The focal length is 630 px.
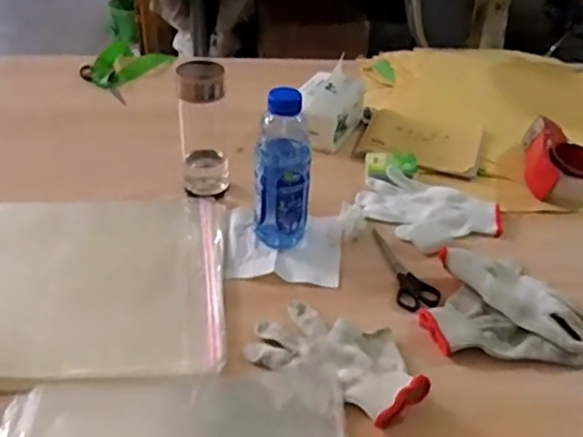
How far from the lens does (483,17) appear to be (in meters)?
1.372

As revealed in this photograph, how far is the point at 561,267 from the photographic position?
800 millimetres

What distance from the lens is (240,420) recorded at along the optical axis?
0.593 meters

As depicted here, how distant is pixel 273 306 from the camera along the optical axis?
72.2cm

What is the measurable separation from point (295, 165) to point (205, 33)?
1.660m

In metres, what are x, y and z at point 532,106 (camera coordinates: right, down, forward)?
(0.416, -0.193, 1.091)

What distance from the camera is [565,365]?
2.211 feet

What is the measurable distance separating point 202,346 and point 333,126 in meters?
0.449

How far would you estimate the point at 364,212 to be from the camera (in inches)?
34.04

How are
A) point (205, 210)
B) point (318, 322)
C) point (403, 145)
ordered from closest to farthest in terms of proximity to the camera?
point (318, 322)
point (205, 210)
point (403, 145)

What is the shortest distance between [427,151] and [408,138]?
0.136 ft

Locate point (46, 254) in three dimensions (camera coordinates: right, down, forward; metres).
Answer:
(-0.299, 0.044, 0.762)

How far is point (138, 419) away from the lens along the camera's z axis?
59.0cm

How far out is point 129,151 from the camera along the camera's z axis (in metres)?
0.983

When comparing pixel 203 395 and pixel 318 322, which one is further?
pixel 318 322

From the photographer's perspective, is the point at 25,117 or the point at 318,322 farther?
the point at 25,117

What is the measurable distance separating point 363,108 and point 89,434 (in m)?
0.704

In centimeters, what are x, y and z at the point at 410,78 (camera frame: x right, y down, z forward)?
(22.2, -26.0, 117.5)

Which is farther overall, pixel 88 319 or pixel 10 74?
pixel 10 74

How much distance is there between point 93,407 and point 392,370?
29.8 cm

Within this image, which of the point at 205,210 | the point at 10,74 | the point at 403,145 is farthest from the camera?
the point at 10,74

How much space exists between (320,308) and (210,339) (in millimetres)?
133

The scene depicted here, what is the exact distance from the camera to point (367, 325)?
2.276 feet
